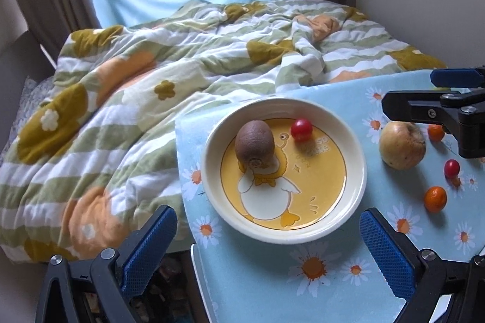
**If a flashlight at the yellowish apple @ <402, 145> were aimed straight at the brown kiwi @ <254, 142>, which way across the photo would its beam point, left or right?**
left

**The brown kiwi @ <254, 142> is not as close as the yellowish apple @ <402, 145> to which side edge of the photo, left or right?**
right

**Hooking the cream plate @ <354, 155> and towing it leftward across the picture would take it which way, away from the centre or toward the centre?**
toward the centre

